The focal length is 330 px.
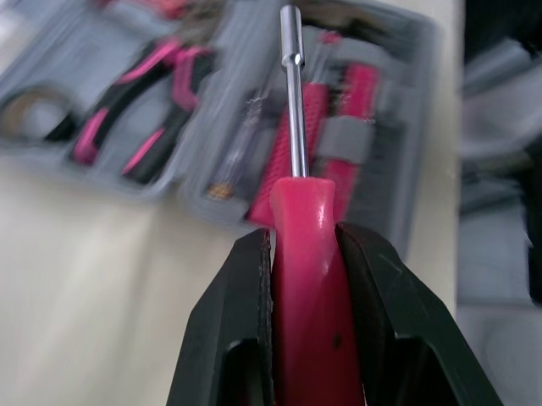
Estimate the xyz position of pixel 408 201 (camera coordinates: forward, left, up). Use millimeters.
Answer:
(173, -70, -1)

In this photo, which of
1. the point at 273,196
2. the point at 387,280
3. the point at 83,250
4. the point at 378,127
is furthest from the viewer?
the point at 378,127

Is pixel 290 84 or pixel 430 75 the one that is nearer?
pixel 290 84

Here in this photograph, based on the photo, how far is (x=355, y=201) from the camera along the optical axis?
0.573ft

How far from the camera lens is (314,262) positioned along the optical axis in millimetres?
80

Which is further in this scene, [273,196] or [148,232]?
[148,232]

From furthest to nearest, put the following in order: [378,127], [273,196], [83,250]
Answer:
[378,127] → [83,250] → [273,196]

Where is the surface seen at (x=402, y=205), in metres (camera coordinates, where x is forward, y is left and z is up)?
(0.173, -0.067, -0.003)

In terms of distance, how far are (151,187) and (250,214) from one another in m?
0.052

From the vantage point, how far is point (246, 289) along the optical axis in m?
0.066

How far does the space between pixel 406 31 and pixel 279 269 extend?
222 mm

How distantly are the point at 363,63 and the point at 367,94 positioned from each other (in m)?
0.028

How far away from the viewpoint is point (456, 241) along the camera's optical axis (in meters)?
0.182

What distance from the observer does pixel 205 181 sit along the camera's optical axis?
16.6 centimetres

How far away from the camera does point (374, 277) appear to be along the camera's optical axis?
6.6 centimetres

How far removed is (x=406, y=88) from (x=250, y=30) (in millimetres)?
106

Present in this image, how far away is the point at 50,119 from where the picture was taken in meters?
0.173

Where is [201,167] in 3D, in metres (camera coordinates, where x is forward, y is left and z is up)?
(0.169, 0.037, 0.017)

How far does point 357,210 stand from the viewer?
0.173m

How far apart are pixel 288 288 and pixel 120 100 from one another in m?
0.154

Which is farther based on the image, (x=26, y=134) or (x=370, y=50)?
(x=370, y=50)

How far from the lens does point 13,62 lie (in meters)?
0.183

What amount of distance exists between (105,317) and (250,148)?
0.109 m
